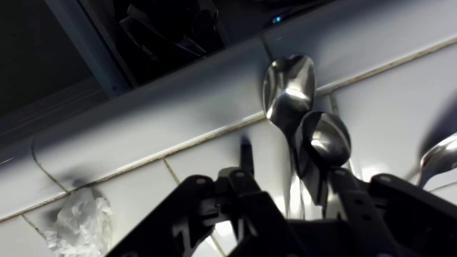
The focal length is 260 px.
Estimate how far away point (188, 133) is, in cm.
16.1
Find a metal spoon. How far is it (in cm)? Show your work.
Position in the image: (438, 161)
Endpoints: (430, 148), (445, 172)
Size in the image = √((445 - 430)² + (172 - 148)²) = 28 px
Real size ≈ 1.9 cm
Distance from the camera = focal length × real size / size in the image = 260 × 1.9 / 28 = 17.6 cm
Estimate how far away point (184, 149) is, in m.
0.167
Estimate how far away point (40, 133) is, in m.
0.169
